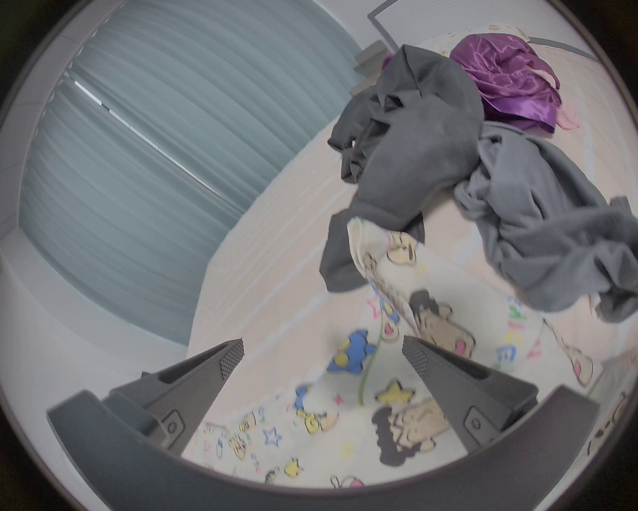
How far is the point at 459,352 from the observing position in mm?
73

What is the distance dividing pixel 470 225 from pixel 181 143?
55.29 inches

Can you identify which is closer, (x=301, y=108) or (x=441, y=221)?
(x=441, y=221)

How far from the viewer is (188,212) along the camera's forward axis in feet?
3.319

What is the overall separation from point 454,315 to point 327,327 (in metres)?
0.116

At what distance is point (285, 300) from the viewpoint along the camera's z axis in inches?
9.37

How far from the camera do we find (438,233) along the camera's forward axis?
0.439 feet

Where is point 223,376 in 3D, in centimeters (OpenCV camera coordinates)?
(-4.5, 5.7, 6.5)

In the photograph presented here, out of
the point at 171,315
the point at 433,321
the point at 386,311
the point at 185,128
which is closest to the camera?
the point at 433,321

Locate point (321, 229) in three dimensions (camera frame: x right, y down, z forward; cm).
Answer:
(0.5, -4.3, 27.6)

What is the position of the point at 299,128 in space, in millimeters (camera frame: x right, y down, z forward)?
(-137, -892, 1037)

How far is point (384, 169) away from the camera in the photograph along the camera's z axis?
11.8cm

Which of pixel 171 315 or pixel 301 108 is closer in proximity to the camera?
pixel 301 108

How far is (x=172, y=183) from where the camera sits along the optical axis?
0.883 metres

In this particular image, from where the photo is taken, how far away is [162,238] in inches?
39.75

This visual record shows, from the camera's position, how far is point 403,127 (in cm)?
10.0

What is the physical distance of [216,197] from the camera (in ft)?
3.428

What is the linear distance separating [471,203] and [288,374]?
235 millimetres

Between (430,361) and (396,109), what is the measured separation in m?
0.228

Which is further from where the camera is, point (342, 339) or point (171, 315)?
point (171, 315)

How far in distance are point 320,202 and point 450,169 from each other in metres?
0.253

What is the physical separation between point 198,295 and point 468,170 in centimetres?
177.0

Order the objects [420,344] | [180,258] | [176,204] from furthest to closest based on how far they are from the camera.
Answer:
[180,258] > [176,204] > [420,344]
